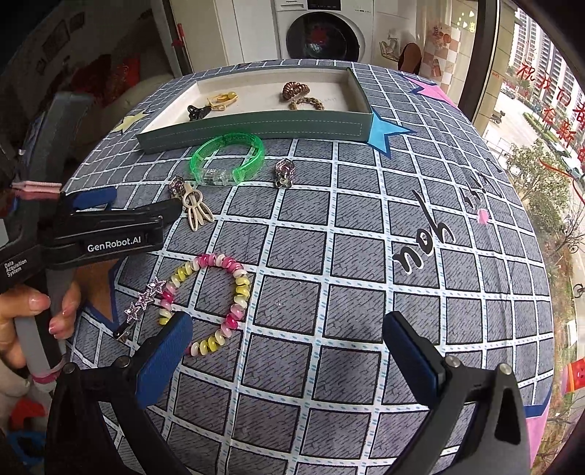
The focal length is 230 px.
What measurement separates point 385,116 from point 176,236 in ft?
0.951

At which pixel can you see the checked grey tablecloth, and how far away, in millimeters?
[366, 256], 148 millimeters

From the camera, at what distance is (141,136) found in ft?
0.719

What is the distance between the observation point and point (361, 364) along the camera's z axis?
115 mm

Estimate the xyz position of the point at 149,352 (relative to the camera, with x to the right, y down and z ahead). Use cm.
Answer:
(-5.3, 4.0, 6.8)

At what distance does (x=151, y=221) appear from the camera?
0.126 metres

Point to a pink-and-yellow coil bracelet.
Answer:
[215, 300]

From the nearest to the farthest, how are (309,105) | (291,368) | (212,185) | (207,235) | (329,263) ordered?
(291,368) → (329,263) → (207,235) → (212,185) → (309,105)

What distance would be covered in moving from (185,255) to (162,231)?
3.4cm

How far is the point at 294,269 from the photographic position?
0.147 m

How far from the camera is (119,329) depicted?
0.416ft

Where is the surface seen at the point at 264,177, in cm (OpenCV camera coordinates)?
(-2.0, -6.4, 19.3)

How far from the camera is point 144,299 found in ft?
0.449

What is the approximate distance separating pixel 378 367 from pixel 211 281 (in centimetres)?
12.2

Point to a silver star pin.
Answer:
[144,300]

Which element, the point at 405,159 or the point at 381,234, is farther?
the point at 405,159

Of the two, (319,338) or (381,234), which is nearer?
(319,338)

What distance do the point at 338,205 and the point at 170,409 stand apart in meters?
0.195

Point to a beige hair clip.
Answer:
(195, 208)

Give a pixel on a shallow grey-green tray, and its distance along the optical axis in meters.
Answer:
[255, 126], 0.211 meters

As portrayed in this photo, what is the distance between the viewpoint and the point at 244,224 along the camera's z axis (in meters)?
0.170

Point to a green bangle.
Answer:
(228, 159)

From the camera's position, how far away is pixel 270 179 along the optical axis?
0.627 ft
